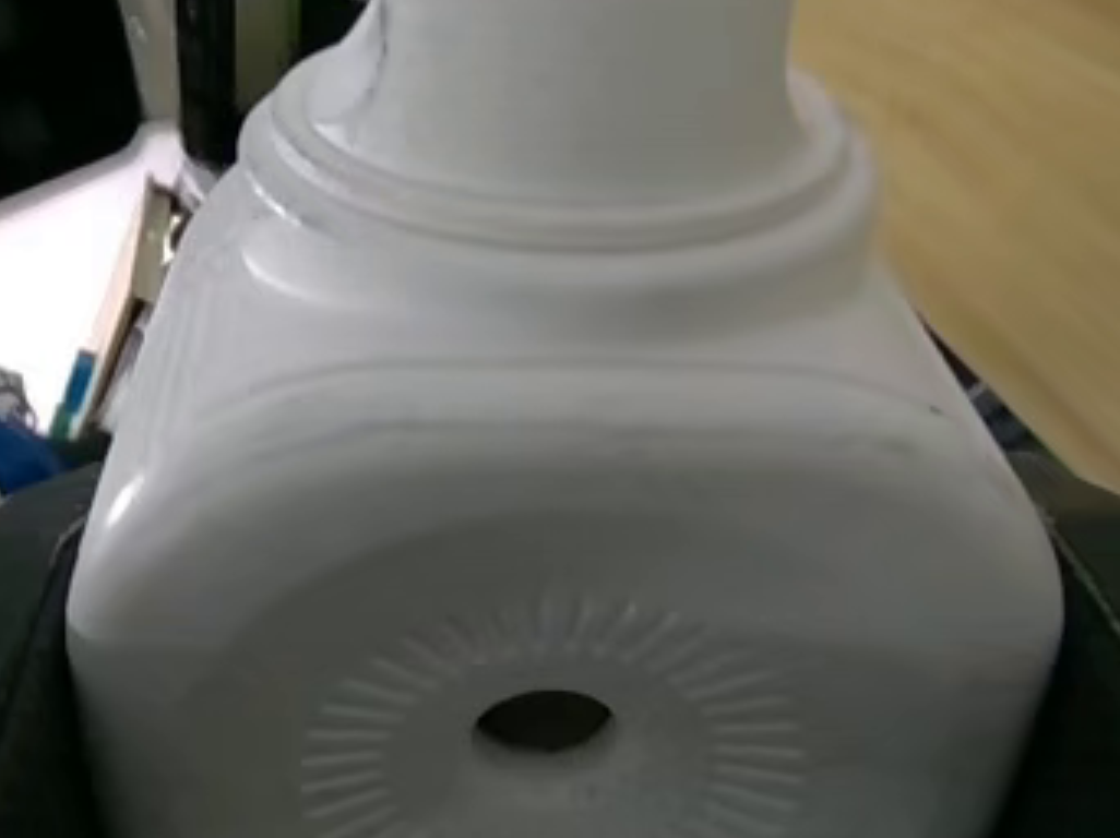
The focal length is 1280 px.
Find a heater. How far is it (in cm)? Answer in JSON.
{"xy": [551, 581], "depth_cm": 6.7}
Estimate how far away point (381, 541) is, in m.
0.065
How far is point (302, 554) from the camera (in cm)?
6.5
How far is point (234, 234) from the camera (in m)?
0.078
